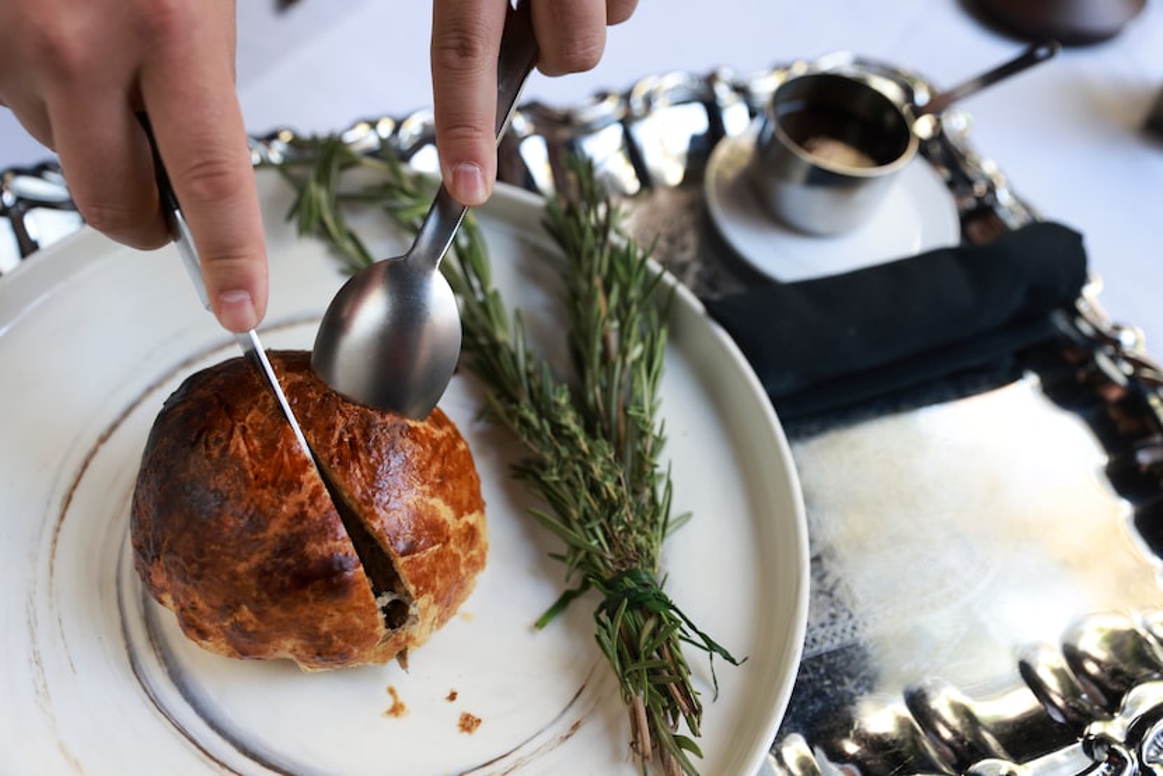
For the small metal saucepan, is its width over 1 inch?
Yes.
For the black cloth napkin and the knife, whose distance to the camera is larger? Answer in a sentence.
That would be the black cloth napkin.
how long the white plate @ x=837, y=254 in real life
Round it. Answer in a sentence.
It's about 4 inches long.
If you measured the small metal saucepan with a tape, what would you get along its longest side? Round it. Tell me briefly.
Probably 6 inches.
